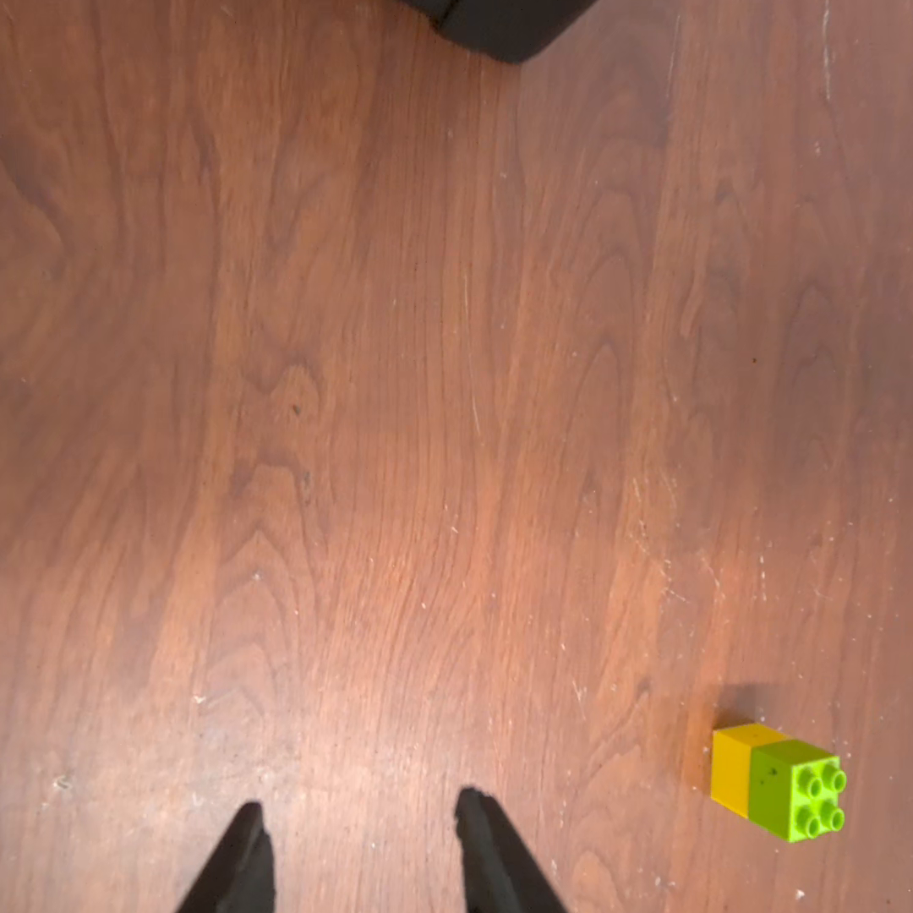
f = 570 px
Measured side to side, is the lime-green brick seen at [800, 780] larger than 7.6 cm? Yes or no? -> no
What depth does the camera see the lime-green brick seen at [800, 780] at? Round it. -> About 24 cm.
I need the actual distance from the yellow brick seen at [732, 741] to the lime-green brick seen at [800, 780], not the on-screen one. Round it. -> About 3 cm, straight-line.
